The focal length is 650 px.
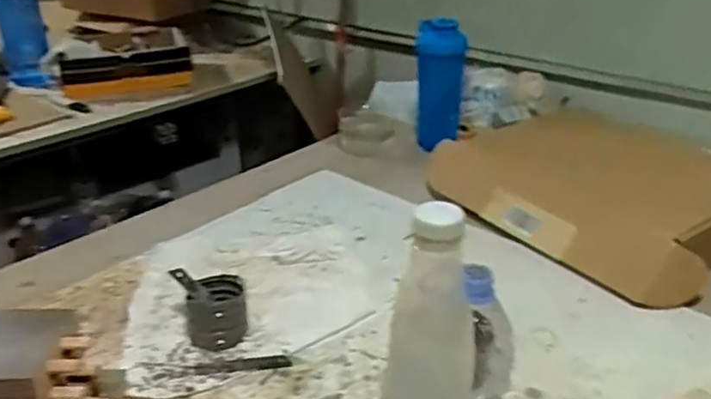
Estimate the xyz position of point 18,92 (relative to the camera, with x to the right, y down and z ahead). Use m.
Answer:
(-0.931, -0.297, 1.796)

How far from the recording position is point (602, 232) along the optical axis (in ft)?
2.786

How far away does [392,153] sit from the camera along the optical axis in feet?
3.884

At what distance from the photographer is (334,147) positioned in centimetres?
116.9

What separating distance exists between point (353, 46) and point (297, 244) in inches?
38.41

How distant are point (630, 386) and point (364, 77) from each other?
124.8 cm

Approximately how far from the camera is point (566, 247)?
0.826 m

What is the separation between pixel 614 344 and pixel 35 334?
573 millimetres

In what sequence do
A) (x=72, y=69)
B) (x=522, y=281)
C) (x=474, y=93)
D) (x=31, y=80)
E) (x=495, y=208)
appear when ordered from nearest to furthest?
(x=522, y=281)
(x=495, y=208)
(x=474, y=93)
(x=72, y=69)
(x=31, y=80)

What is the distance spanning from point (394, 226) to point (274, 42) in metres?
0.968

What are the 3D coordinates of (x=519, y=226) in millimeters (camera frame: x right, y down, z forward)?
(221, 37, 883)

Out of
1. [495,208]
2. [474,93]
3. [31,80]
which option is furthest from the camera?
[31,80]

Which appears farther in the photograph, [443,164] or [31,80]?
[31,80]

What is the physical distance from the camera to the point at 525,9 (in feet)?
5.557

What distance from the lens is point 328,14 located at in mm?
1689

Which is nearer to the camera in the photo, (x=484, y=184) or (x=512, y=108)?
(x=484, y=184)

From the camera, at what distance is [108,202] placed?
205.2cm

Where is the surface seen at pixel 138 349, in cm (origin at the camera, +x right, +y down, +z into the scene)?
(-23.7, 16.4, 71.1)

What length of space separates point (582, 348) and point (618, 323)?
0.064 meters

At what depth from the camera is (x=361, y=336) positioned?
72.1 centimetres

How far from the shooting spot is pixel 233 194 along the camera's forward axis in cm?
105.5

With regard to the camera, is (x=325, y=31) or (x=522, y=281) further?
(x=325, y=31)

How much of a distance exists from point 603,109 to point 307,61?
79.9cm
